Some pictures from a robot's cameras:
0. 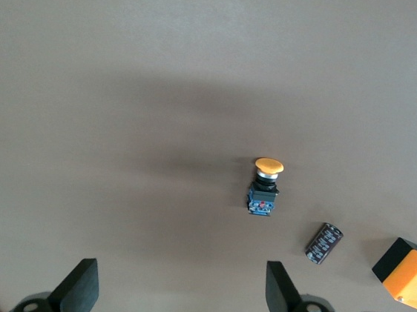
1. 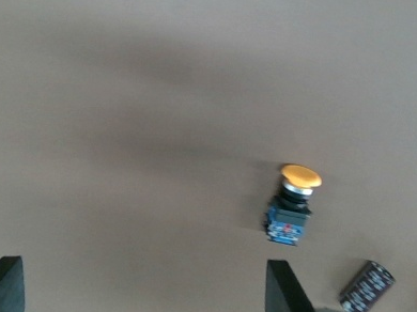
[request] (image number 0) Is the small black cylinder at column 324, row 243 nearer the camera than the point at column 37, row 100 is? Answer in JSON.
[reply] {"answer": false}
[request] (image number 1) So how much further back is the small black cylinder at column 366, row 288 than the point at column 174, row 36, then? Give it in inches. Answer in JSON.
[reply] {"answer_in": 3.8}
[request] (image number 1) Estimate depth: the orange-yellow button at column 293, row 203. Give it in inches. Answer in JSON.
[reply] {"answer_in": 17.2}
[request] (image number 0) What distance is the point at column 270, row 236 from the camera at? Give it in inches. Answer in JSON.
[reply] {"answer_in": 18.1}
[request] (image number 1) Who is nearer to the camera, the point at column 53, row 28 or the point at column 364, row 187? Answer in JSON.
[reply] {"answer": "point at column 53, row 28"}
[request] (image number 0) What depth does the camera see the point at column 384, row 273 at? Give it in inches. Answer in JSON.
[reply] {"answer_in": 18.3}
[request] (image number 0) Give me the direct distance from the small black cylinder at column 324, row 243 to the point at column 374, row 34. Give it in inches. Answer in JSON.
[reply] {"answer_in": 11.7}
